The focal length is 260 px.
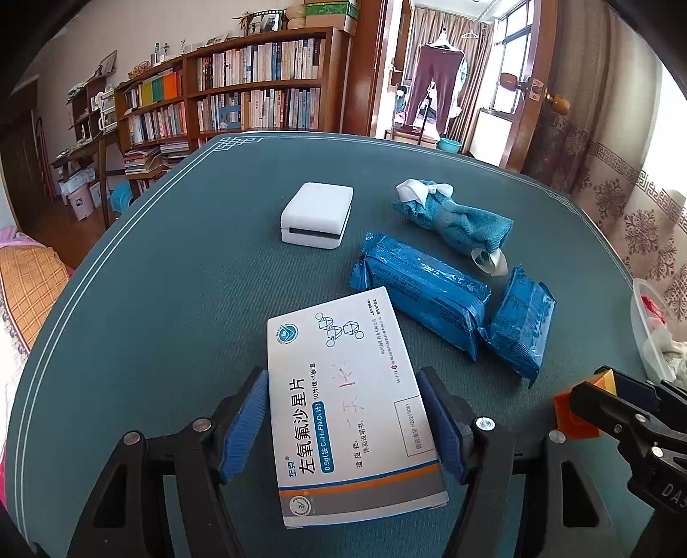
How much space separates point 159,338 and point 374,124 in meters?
1.445

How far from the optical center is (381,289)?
0.415 feet

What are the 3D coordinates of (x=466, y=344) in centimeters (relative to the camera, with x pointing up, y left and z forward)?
(-2.5, -7.1, 14.4)

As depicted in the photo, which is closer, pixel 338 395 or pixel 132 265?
pixel 338 395

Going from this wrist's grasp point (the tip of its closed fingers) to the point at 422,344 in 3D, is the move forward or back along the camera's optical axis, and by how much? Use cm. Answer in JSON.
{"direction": "forward", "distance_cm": 2.3}

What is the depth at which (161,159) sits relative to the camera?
123.0cm

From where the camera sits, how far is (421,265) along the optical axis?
6.60 inches

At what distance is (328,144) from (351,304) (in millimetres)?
345

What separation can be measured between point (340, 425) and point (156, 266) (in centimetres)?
19.0

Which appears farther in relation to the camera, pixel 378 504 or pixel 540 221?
pixel 540 221

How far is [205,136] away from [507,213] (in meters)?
1.469

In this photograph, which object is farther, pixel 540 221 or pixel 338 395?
pixel 540 221

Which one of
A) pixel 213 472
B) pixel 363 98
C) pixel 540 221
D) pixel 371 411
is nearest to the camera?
pixel 213 472

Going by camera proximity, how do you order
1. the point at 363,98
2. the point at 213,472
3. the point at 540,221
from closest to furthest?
the point at 213,472
the point at 540,221
the point at 363,98

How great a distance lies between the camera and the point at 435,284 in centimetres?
15.5

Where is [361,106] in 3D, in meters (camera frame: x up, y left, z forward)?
(0.951, -0.076, 1.031)

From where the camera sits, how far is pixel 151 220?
0.217m

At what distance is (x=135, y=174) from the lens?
1.247 metres

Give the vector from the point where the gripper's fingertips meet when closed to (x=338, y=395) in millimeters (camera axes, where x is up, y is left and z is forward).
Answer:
(-2, 3, -29)

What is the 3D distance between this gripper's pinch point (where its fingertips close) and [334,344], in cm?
2.3

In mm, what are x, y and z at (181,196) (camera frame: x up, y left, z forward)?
(124, 193, 249)

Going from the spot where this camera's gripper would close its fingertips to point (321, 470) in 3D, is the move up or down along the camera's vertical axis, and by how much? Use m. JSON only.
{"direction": "down", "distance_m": 0.028}

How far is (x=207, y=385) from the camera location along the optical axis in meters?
0.123

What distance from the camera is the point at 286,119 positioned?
1.009 metres

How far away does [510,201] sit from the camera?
0.313 m

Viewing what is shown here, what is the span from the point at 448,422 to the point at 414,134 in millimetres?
3227

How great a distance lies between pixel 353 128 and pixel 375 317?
4.363 feet
